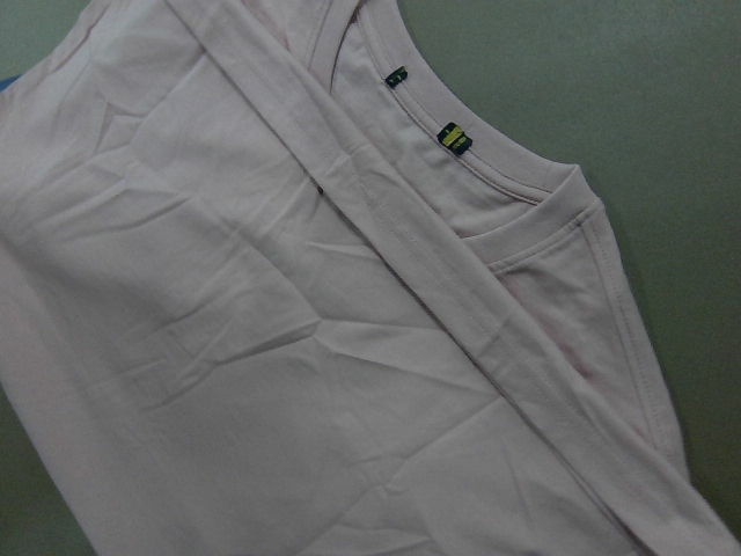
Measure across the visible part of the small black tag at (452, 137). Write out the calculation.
Actual size ≈ 1.6 cm
Edge pixels: (443, 128), (464, 149)
Size in pixels = sqrt((464 - 443)^2 + (149 - 128)^2) = 30 px
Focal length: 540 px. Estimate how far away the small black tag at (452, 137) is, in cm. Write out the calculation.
Distance = focal length * actual size / size in pixels = 540 * 1.6 / 30 = 28.8 cm
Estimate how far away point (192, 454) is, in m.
0.319
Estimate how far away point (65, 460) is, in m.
0.348
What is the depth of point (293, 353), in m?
0.303
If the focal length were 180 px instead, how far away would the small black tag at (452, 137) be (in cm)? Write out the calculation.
Distance = focal length * actual size / size in pixels = 180 * 1.6 / 30 = 9.6 cm
